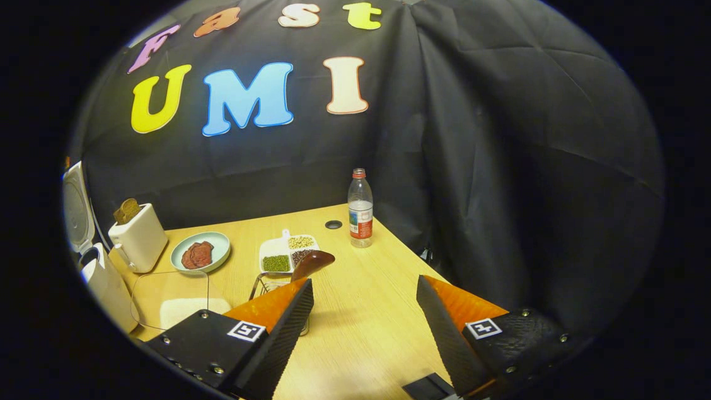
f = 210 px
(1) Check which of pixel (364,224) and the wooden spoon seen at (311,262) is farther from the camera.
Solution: pixel (364,224)
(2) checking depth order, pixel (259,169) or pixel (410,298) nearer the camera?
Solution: pixel (410,298)
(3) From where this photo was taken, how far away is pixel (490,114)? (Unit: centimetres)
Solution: 47.9
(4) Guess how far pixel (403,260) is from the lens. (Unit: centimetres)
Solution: 45.1
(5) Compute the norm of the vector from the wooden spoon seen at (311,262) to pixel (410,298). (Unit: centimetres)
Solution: 23.2
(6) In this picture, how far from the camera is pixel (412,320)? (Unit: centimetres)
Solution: 27.9
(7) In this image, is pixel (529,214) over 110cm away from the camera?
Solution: no
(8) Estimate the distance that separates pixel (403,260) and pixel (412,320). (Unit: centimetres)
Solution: 18.8
